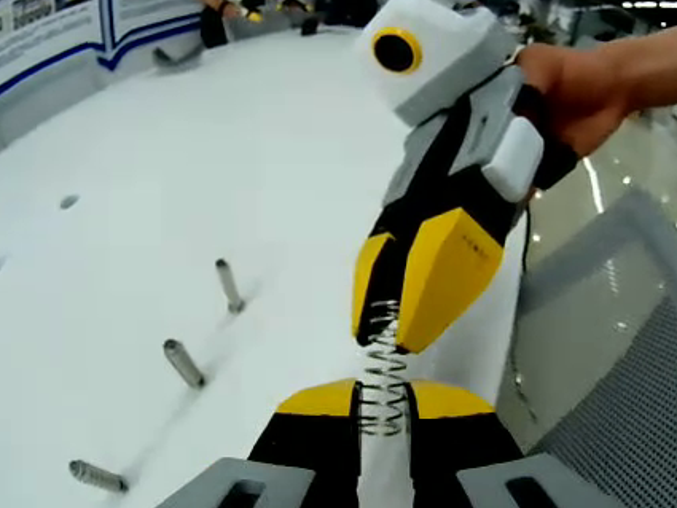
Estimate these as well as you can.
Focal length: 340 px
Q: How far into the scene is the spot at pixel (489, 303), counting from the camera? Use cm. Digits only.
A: 30.4
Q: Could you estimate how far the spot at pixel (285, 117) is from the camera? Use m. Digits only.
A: 0.592
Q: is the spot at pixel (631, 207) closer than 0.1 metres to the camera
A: Nope.
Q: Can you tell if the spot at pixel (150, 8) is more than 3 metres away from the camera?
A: Nope.
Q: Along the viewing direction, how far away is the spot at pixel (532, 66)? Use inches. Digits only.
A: 5.6
